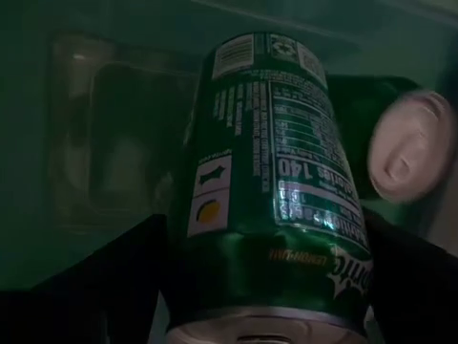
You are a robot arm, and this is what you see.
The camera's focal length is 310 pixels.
Query: how far the green can at (274,191) from gripper fingers
Measure in inches. Tell me briefly.
Result: The fingertips are 1.3 inches from the green can at (274,191).
